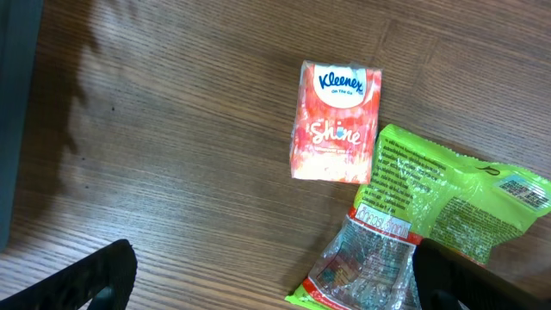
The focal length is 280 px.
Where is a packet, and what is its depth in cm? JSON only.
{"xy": [339, 89], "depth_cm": 17.0}
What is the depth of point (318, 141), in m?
0.178
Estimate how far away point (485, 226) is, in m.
0.209
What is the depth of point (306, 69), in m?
0.171
